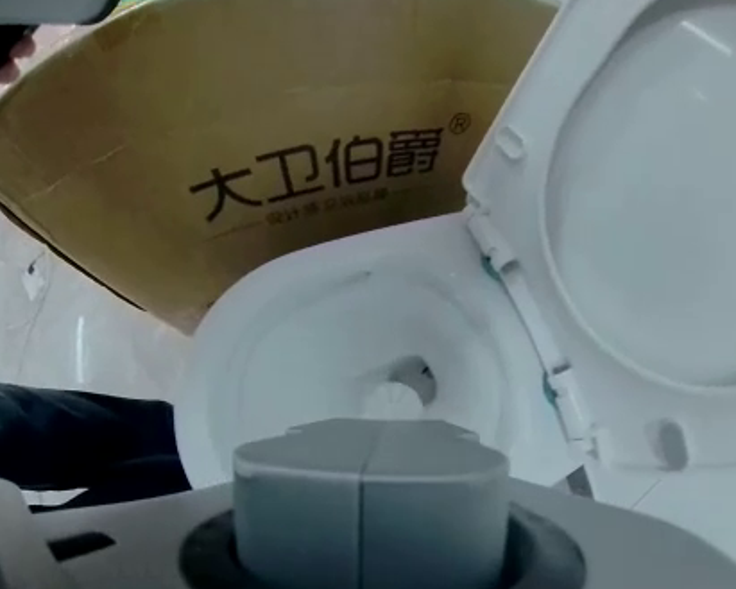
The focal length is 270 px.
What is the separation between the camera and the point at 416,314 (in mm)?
404

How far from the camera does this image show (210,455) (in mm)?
218

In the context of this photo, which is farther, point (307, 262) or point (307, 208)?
point (307, 208)

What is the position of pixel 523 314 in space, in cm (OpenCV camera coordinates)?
(17.3, 1.9, 27.3)

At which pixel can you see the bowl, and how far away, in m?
(296, 353), 0.372 m

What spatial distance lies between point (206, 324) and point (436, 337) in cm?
31.3

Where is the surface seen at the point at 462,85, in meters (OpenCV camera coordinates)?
(0.110, -0.261, 0.284)

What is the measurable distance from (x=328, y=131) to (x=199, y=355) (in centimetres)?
28.9

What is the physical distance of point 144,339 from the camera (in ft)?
2.150

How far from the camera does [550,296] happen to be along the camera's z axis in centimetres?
23.4

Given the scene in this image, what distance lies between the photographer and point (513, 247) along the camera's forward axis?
270 millimetres

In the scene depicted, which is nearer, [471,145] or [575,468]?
[575,468]

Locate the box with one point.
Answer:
[289,65]

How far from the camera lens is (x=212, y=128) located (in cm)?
25.0

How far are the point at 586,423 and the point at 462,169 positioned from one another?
0.397 m

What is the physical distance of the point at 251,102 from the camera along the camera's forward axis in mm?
244

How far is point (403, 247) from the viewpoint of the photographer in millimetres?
329

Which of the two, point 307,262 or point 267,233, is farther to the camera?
point 267,233

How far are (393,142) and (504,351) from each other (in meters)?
0.301
